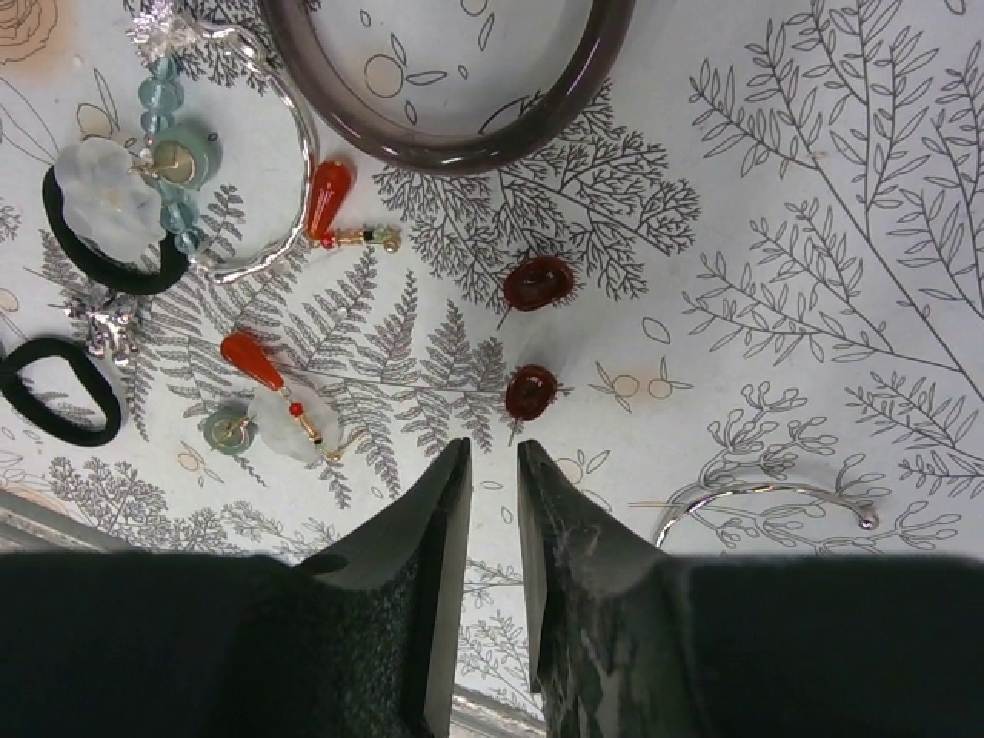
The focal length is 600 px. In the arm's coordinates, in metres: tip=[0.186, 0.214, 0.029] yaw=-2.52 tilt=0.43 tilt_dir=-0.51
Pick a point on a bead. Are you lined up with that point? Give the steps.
Bead: pixel (332, 177)
Spot straight below the gripper: (508, 413)
Error right in the picture ≈ -0.042 m
Error up in the picture ≈ 0.061 m
Picture right, in the arm's axes = (cos(yaw), sin(yaw)) = (cos(-2.52), sin(-2.52)) = (-0.813, -0.582)
Picture up, in the arm's axes = (-sin(yaw), cos(yaw)) = (0.582, -0.813)
Move = error right · picture right + error up · picture up = -0.042 · (-0.813, -0.582) + 0.061 · (0.582, -0.813) = (0.070, -0.025) m
Target = tip + move = (0.186, 0.214) + (0.070, -0.025) = (0.256, 0.189) m
Distance to move = √(0.070² + (-0.025)²) = 0.074 m
Lined up (within 0.02 m)? 0.074 ≥ 0.02, so no
